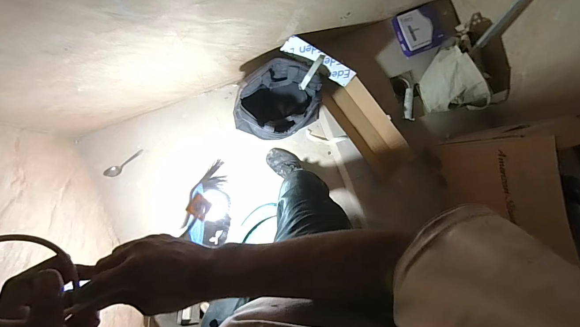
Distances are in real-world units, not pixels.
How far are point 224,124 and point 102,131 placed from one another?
47.3cm

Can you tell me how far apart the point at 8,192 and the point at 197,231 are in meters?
0.563

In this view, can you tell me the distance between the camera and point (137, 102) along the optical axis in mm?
1146

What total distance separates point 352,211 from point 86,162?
44.28 inches

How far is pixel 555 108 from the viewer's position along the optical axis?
1.120 m

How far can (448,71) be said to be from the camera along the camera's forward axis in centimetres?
118.4

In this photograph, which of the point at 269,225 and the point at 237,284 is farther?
the point at 269,225

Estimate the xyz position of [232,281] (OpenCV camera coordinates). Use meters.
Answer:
(-0.064, 0.133, 0.328)

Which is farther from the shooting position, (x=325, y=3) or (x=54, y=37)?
(x=325, y=3)

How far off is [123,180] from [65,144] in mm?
234

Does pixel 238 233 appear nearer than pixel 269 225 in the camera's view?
No

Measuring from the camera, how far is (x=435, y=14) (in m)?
1.247

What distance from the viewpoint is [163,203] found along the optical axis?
4.045ft

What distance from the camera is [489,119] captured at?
133.0cm

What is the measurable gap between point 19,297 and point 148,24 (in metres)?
0.636

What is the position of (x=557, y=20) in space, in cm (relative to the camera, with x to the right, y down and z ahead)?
(92.6, -49.3, 101.0)

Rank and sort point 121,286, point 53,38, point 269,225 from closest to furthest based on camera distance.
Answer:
point 121,286, point 53,38, point 269,225

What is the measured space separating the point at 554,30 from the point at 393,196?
82.0 cm

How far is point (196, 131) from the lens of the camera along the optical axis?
49.71 inches

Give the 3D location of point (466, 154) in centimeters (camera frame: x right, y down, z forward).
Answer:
(64.2, -3.1, 105.9)

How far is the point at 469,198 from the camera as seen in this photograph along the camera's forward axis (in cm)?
108.5

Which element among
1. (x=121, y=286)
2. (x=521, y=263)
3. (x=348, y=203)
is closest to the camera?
(x=521, y=263)

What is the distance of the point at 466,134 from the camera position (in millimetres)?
1359
